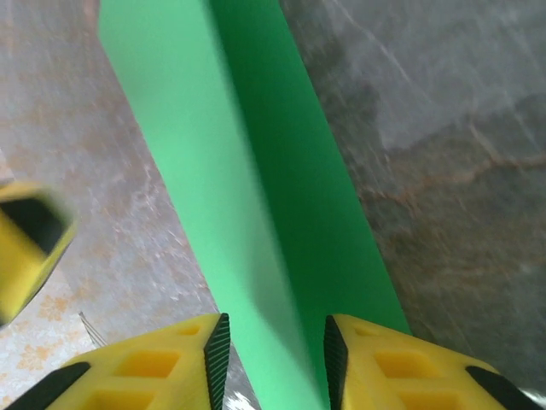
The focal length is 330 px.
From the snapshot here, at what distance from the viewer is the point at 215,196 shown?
4.56 inches

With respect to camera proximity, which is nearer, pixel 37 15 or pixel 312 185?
pixel 312 185

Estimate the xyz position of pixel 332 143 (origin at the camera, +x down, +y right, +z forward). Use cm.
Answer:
(-1.4, 1.3, 8.1)

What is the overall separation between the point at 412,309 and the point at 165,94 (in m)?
0.104

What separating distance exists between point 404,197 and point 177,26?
0.078 m

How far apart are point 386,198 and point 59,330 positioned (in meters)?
0.790

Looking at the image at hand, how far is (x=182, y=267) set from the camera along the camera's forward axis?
0.180 metres

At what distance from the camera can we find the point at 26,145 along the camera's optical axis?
36.6 centimetres

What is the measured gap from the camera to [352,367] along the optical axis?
0.063 metres

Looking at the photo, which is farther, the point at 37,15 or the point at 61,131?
the point at 61,131

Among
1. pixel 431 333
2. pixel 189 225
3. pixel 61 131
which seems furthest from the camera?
pixel 61 131

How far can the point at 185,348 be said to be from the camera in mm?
69

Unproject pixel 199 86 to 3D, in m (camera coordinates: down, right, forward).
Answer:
(-0.034, -0.023, 0.098)

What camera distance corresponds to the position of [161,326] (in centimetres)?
26.0

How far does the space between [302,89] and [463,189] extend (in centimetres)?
4.2

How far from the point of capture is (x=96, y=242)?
0.306 m

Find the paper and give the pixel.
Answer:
(257,171)

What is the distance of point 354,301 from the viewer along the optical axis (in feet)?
0.297
